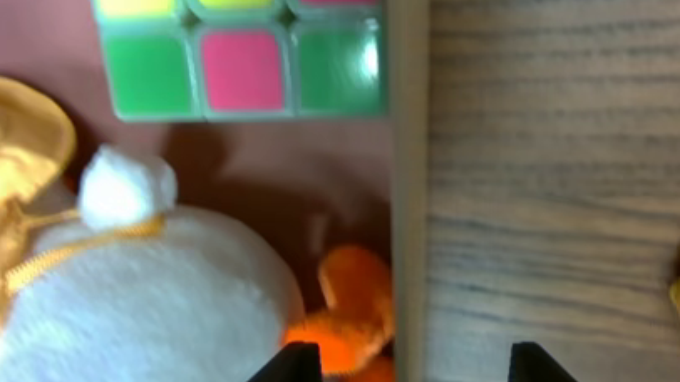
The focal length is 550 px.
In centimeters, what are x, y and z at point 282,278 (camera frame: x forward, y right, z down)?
(15.0, -1.5, 2.4)

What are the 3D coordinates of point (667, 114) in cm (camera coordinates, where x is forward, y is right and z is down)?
(14.3, 9.3, -2.2)

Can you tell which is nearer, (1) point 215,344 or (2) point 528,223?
(1) point 215,344

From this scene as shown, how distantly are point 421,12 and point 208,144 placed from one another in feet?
0.253

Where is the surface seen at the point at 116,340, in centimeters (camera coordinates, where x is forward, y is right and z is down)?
(12.5, -4.8, 3.2)

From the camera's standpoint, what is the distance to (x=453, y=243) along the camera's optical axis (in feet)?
0.556

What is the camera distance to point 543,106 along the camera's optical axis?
149mm

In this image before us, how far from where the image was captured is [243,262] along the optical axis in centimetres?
14.2

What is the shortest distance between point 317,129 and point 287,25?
2.66 inches

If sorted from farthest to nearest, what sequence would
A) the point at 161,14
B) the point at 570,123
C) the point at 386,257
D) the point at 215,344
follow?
the point at 386,257
the point at 570,123
the point at 215,344
the point at 161,14

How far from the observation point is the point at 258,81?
0.343 feet

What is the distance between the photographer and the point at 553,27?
0.141 metres

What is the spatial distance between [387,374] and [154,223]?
8.5 centimetres

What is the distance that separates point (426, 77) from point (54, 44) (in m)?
0.114

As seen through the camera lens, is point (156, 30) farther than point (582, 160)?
No

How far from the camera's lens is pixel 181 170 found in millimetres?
179

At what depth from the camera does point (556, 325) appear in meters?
0.173

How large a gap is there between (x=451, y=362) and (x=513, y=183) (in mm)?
68

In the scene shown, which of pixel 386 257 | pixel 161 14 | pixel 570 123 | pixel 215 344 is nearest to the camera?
pixel 161 14

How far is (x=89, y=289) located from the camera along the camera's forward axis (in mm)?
130

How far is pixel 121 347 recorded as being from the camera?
4.89 inches

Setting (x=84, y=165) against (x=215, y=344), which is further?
(x=84, y=165)

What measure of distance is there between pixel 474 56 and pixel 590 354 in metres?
0.106
